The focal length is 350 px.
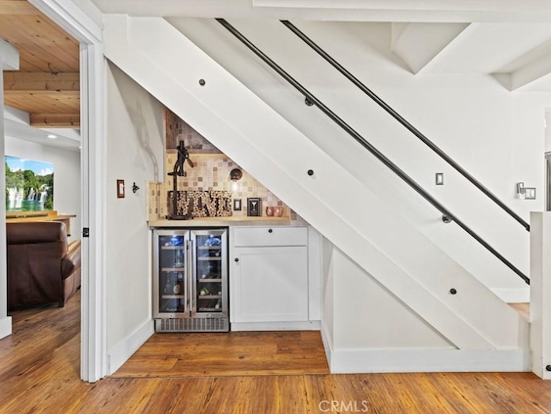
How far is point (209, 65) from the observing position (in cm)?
235

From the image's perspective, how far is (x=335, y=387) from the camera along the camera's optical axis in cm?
212

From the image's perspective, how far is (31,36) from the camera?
2.93 m

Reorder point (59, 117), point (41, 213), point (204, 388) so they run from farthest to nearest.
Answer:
point (41, 213) > point (59, 117) > point (204, 388)

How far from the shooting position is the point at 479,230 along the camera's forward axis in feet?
11.6

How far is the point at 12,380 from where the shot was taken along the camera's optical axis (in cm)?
231

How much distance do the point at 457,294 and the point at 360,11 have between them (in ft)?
6.45

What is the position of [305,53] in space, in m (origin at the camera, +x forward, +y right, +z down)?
(3.41, 0.30, -1.52)

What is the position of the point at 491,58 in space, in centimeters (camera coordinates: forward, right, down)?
(309, 198, -136)

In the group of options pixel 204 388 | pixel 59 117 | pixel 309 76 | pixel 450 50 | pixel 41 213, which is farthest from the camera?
pixel 41 213

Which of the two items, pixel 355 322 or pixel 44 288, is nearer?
pixel 355 322

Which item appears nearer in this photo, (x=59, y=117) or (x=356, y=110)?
(x=356, y=110)

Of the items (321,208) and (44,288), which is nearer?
(321,208)

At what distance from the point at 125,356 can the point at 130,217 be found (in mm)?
1012

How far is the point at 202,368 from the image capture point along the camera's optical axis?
7.88ft

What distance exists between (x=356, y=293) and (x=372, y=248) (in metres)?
0.33

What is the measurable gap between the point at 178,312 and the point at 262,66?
8.01 ft

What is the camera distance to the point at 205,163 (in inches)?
144

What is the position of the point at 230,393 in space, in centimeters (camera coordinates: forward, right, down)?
(208, -27, 112)

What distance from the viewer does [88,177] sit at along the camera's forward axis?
7.46ft

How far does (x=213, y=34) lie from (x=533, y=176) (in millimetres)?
3616

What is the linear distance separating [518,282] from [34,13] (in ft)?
15.9

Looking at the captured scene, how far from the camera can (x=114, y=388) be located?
218 centimetres
